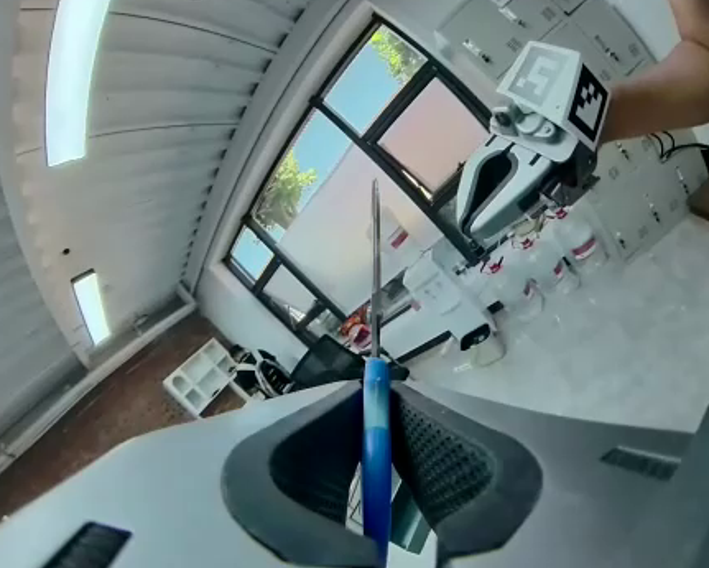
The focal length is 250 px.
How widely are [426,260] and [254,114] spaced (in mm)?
2190

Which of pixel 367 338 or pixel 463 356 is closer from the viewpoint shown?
pixel 463 356

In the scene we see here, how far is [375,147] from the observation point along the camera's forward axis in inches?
87.60

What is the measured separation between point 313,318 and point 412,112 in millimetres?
3051

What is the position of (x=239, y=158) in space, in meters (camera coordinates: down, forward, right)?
(-1.328, 2.385, -1.274)

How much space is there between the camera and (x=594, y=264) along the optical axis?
1.409 m

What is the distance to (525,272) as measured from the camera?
1655 mm

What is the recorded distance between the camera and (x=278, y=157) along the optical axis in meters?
2.670

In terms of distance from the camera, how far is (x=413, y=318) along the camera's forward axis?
270.0 cm

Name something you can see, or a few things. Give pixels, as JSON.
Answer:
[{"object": "scissors", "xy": [377, 445]}]

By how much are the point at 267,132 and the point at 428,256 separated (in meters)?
2.007

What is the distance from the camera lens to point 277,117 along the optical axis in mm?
2083

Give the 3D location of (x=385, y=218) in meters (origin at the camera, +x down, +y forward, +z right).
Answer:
(-0.548, 2.000, 0.258)

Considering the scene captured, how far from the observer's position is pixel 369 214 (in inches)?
104.69

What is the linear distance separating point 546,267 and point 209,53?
2980 millimetres

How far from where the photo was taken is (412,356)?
116.11 inches

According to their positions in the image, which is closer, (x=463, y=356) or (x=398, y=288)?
(x=463, y=356)
